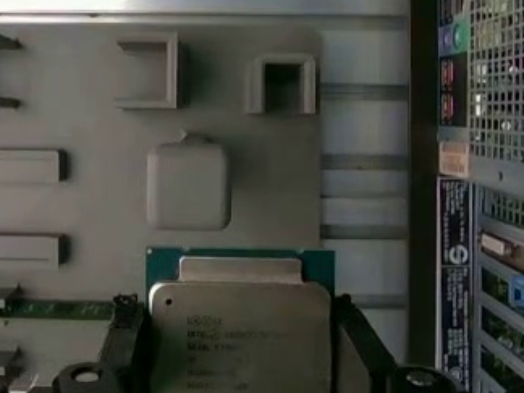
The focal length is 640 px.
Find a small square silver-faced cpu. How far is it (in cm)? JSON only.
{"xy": [241, 325], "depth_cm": 14.8}
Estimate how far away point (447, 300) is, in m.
0.344
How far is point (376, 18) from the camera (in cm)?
36.3
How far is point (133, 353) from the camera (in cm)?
12.8
